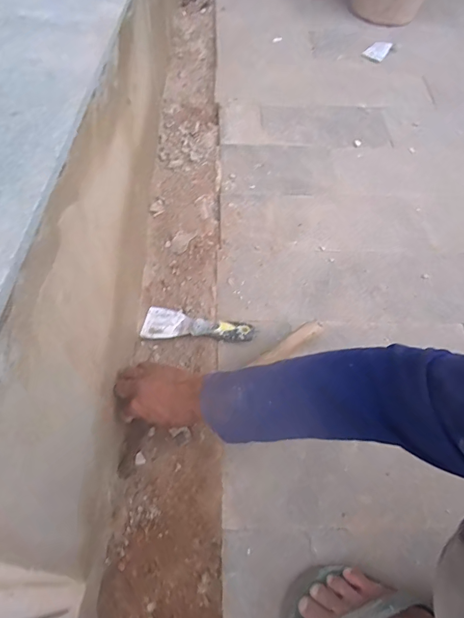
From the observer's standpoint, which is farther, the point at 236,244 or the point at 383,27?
the point at 383,27

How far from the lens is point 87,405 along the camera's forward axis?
441 mm

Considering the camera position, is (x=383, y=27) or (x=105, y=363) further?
(x=383, y=27)

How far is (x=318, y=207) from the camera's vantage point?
2.705 feet

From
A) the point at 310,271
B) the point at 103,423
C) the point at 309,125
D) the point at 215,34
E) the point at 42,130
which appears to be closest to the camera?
the point at 42,130

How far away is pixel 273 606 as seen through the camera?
50.3cm

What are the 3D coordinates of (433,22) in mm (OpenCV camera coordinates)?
(568, -812, 1110)

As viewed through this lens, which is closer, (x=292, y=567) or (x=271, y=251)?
(x=292, y=567)

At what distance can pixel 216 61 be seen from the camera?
106.2cm

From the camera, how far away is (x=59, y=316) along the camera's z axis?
36.1 cm

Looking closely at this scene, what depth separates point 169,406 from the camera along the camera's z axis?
50.7 centimetres

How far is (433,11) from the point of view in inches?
43.53

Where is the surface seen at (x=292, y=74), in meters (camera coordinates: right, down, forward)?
(0.156, -0.608, 1.007)

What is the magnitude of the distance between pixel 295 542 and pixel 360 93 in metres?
0.982

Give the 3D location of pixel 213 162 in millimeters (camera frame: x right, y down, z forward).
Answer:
(-41, -326, 870)

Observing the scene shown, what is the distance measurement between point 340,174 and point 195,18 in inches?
29.02

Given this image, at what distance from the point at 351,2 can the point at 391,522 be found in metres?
1.393

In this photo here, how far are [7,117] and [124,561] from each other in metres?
0.524

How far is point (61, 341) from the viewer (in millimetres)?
367

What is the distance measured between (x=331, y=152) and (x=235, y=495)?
73.9 cm

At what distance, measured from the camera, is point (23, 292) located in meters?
0.290

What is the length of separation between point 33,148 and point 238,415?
0.333 metres

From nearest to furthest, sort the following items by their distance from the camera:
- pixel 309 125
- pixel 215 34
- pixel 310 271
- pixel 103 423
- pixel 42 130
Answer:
pixel 42 130 → pixel 103 423 → pixel 310 271 → pixel 309 125 → pixel 215 34
